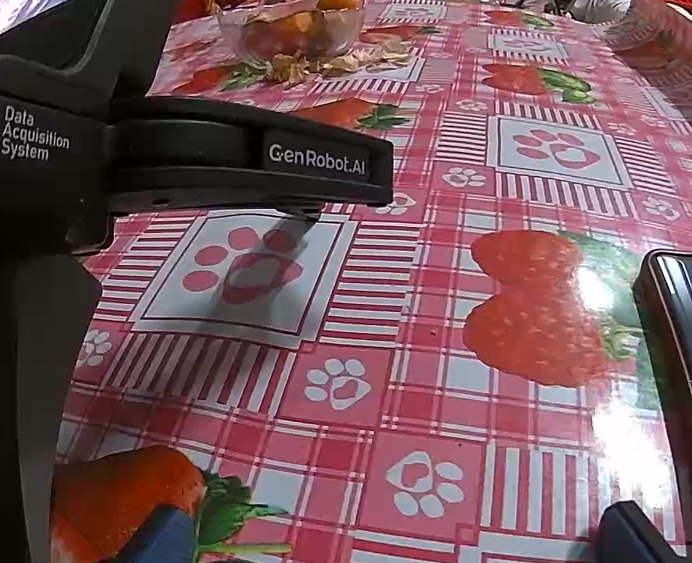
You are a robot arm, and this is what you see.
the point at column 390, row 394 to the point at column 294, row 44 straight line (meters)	0.31
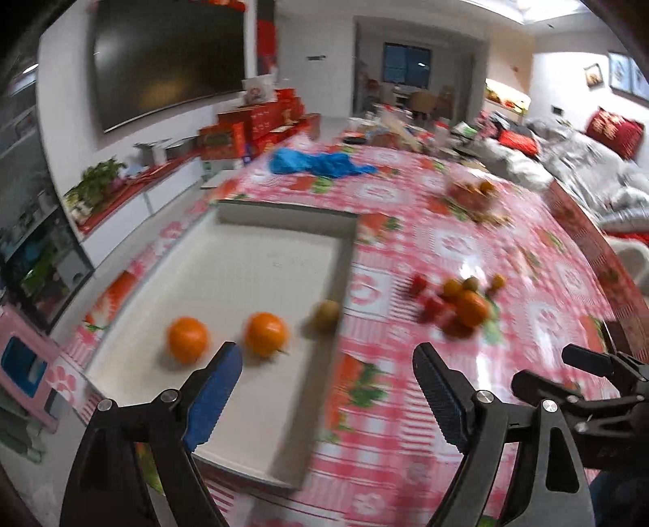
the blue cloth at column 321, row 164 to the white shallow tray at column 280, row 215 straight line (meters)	0.24
